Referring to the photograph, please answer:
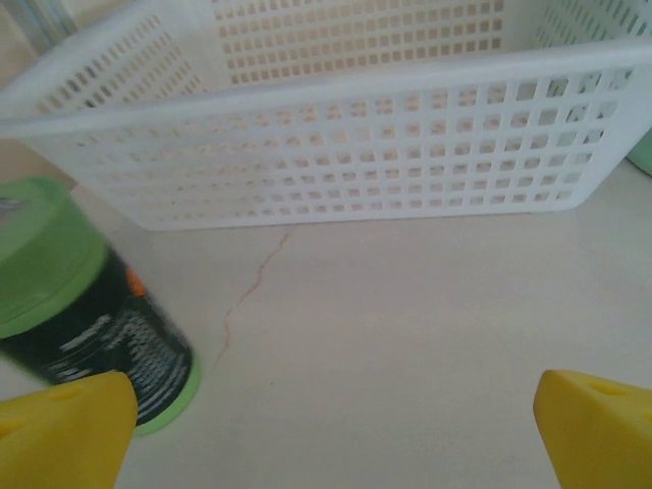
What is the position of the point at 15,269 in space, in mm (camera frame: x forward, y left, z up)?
(112, 88, -7)

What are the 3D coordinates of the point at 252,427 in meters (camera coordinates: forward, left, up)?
(0.170, 0.032, -0.078)

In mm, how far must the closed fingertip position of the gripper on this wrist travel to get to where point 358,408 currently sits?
82

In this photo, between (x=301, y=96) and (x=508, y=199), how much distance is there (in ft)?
0.404

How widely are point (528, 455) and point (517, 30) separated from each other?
31.8cm

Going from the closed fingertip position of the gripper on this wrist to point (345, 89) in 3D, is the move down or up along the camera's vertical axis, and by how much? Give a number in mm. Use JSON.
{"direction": "up", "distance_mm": 91}

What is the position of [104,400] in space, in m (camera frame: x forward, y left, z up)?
(0.084, 0.047, -0.033)

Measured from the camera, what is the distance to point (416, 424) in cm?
15.9

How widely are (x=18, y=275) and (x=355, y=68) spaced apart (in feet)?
1.076

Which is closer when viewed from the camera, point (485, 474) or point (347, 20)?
point (485, 474)

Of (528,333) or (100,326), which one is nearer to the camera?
(100,326)

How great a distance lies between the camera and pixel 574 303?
182 millimetres

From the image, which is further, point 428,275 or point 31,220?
point 428,275

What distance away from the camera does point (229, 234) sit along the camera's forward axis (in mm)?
259

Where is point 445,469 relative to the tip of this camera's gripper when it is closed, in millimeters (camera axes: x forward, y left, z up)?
(52, -42, -48)

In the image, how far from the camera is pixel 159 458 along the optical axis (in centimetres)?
16.8

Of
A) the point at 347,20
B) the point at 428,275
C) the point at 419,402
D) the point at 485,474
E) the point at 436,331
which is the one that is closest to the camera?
the point at 485,474

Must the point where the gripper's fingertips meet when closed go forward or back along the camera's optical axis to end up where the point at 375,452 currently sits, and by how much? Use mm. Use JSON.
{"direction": "forward", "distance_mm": 60}

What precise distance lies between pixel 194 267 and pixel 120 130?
0.096 meters

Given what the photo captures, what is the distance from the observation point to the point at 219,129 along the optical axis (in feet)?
0.559

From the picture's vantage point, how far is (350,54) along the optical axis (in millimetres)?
364

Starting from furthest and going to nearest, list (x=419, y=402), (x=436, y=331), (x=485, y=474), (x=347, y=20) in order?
(x=347, y=20) → (x=436, y=331) → (x=419, y=402) → (x=485, y=474)

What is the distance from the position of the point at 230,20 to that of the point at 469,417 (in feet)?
1.213

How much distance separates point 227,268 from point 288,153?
8.9cm

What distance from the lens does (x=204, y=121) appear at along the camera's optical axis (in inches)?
6.56

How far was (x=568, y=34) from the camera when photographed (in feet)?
0.840

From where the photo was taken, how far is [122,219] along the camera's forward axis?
0.294 m
